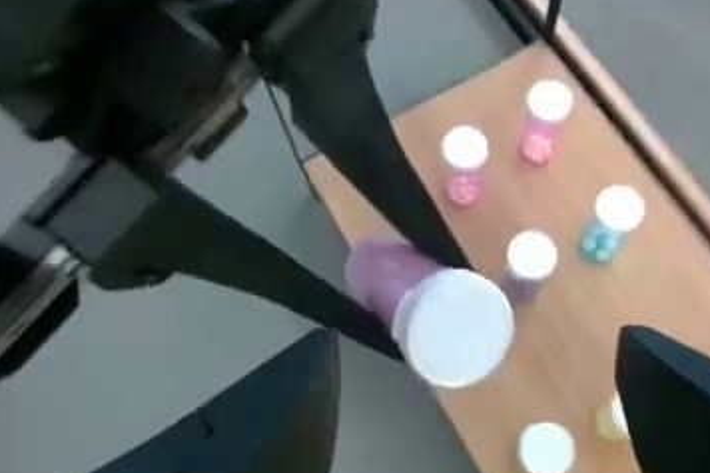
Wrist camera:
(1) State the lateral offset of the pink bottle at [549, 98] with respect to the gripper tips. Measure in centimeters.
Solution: Right by 5.8cm.
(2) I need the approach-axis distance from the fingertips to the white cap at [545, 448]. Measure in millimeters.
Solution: 164mm.
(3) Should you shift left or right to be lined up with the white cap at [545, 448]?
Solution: Right.
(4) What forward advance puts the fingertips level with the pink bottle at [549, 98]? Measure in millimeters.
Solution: 294mm.
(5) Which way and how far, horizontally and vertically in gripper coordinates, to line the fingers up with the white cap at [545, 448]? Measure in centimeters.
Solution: Right by 4.4cm, then down by 14.1cm.
